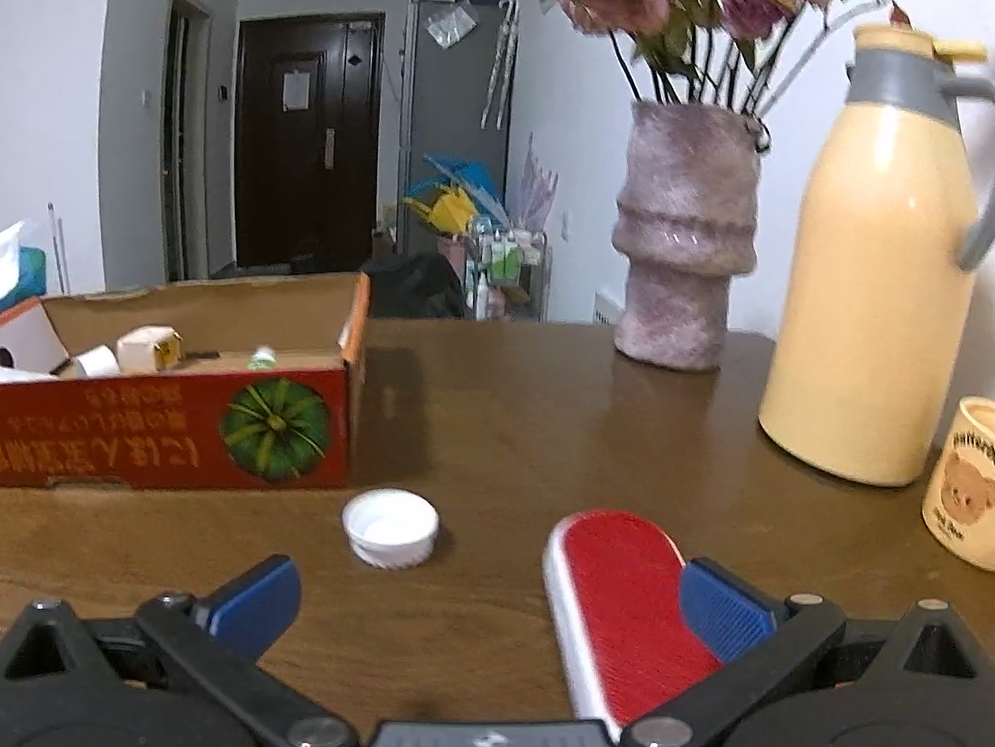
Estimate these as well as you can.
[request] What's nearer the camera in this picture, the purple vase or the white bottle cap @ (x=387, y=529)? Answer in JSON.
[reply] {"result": "white bottle cap"}
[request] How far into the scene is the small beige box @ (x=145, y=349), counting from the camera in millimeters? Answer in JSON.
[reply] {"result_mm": 418}
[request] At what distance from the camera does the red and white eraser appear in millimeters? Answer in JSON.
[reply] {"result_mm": 180}
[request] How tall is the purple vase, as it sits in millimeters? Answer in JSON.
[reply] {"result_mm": 225}
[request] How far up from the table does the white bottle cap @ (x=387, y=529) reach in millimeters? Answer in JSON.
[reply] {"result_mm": 17}
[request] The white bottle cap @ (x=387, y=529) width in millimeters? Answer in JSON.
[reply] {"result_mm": 42}
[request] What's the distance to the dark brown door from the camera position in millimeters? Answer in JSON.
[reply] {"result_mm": 3892}
